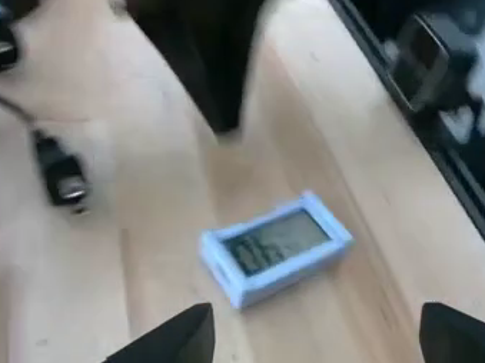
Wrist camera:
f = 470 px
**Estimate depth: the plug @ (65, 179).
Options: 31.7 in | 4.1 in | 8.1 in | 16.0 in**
8.1 in

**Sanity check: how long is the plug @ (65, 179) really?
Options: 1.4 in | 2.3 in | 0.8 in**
1.4 in

